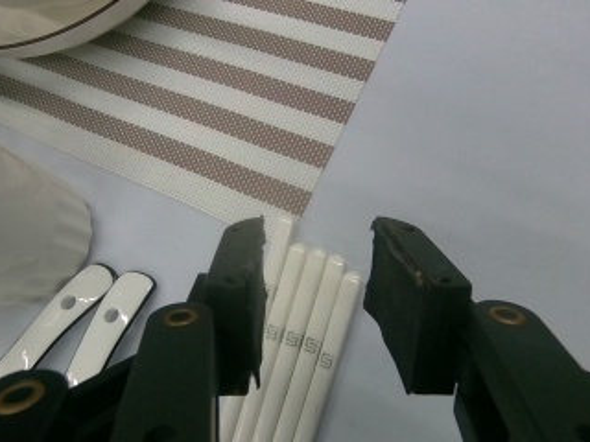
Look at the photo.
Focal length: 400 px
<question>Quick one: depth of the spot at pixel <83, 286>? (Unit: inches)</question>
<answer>6.5 inches</answer>
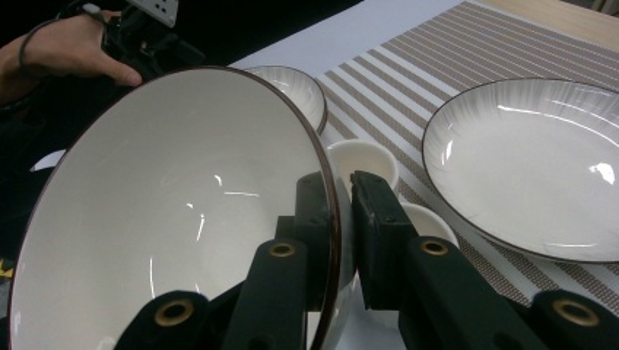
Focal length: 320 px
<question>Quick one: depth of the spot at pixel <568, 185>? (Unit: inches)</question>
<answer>10.0 inches</answer>
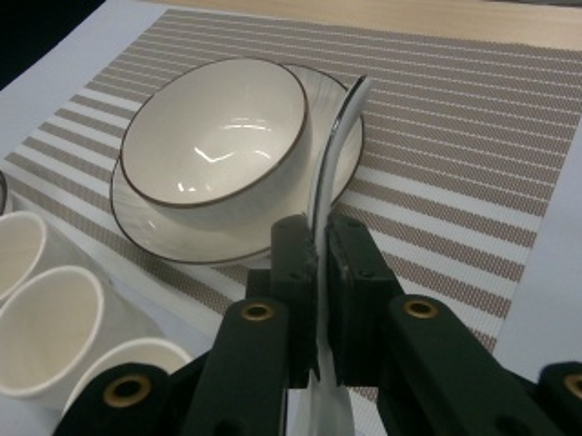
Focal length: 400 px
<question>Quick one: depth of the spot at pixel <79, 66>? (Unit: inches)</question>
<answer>18.2 inches</answer>
